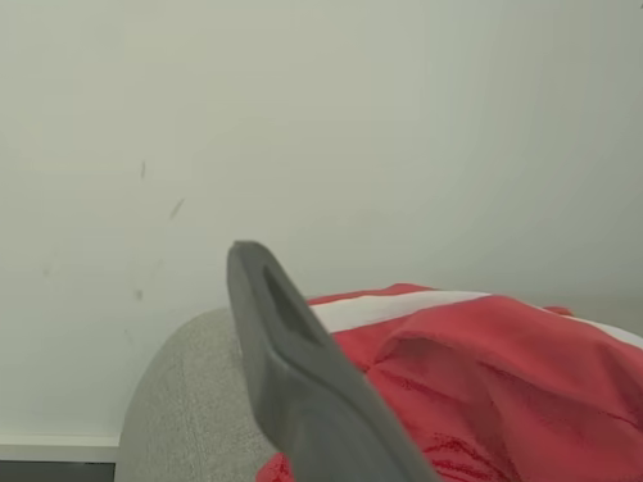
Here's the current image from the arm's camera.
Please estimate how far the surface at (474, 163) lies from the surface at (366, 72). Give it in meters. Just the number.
0.134
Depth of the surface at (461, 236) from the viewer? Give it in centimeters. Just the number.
64.3
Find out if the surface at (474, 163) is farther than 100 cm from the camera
no
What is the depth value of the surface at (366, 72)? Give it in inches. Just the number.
21.8
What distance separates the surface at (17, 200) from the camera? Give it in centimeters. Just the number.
50.7
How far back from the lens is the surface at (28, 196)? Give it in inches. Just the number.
20.0
